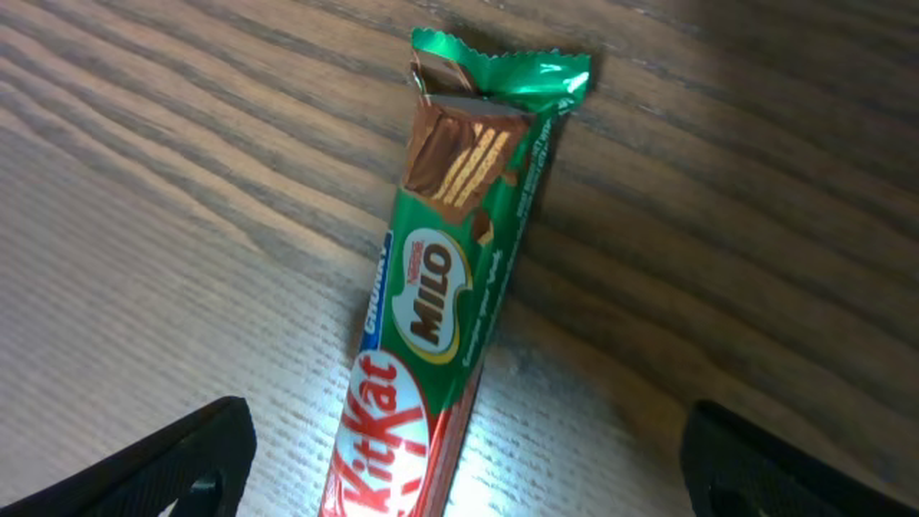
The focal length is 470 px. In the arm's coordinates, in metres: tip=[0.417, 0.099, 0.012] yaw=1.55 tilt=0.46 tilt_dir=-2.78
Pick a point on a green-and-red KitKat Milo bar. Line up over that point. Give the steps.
Green-and-red KitKat Milo bar: pixel (451, 287)
Going straight down, the gripper lands at: (463, 414)
Offset right in the image ≈ -0.003 m
Offset up in the image ≈ 0.028 m
Image right, in the arm's axes = (cos(yaw), sin(yaw)) = (cos(1.55), sin(1.55)) = (0.021, 1.000)
Image up, in the arm's axes = (-sin(yaw), cos(yaw)) = (-1.000, 0.021)
Move = offset right · image right + offset up · image up = -0.003 · (0.021, 1.000) + 0.028 · (-1.000, 0.021) = (-0.028, -0.002) m
New position = tip + move = (0.417, 0.099) + (-0.028, -0.002) = (0.389, 0.097) m
Distance to move = √((-0.028)² + (-0.002)²) = 0.028 m
Already lined up (within 0.02 m)? 0.028 ≥ 0.02, so no
